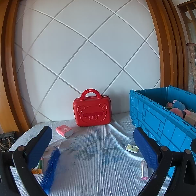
> For a two-finger grasp, how wide is the red bear-faced case at pixel (92, 110)?
A) 11.5 in B) 20.0 in
A)
> What's the z-distance of the pink tube at pixel (144, 170) from the camera?
A) 3.0 in B) 8.1 in C) 13.2 in D) 5.0 in
C)
> Say how far the pink tube at pixel (144, 170) is from the blue feathery brush at pixel (50, 166).
A) 34.3 in B) 18.7 in C) 10.2 in
B)
